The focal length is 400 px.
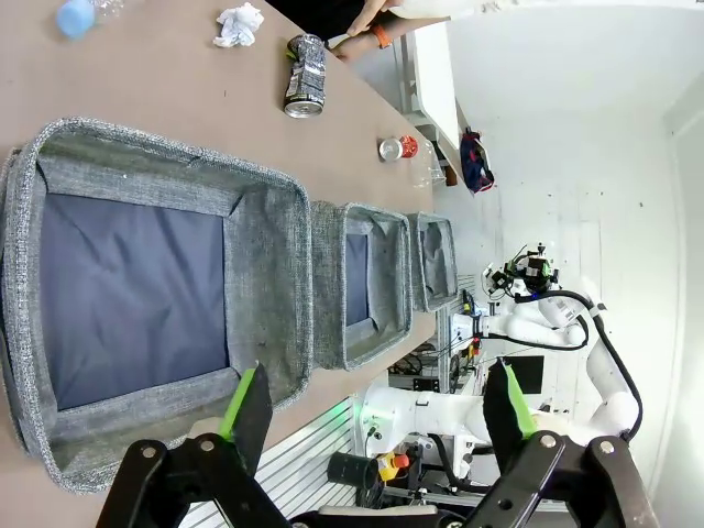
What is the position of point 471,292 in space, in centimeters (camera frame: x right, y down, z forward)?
(80.8, 15.2, 275.2)

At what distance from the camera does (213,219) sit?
390 millimetres

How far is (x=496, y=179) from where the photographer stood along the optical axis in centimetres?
349.0

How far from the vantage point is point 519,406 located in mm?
109

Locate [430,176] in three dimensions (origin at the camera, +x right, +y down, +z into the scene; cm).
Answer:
(22.4, -28.6, 118.0)

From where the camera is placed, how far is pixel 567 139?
10.225 ft

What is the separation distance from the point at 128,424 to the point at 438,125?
1.324 m

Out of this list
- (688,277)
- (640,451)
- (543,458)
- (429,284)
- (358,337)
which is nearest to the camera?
(543,458)

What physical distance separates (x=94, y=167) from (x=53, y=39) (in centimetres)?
12.4

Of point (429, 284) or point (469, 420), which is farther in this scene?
point (429, 284)

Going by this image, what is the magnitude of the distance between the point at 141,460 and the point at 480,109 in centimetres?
363.3

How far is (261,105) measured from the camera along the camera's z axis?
46.9 centimetres

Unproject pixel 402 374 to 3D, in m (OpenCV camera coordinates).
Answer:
(0.270, 0.624, 2.337)

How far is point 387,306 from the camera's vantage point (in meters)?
0.747

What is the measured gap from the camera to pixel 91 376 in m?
0.260

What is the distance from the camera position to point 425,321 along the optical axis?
1.089 m

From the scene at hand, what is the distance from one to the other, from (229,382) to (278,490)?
438 mm

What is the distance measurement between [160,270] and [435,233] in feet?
2.705

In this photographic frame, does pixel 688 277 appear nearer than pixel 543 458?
No

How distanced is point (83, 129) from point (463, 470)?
245.9 centimetres

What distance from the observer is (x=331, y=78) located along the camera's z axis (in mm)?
631

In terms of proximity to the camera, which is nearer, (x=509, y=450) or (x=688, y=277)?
(x=509, y=450)

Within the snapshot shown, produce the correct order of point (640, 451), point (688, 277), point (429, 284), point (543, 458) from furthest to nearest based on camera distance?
point (640, 451)
point (688, 277)
point (429, 284)
point (543, 458)
